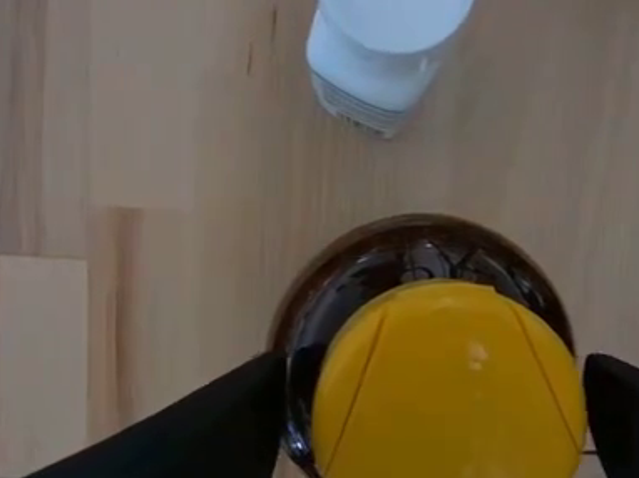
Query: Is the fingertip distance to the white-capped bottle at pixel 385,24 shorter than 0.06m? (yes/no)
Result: No
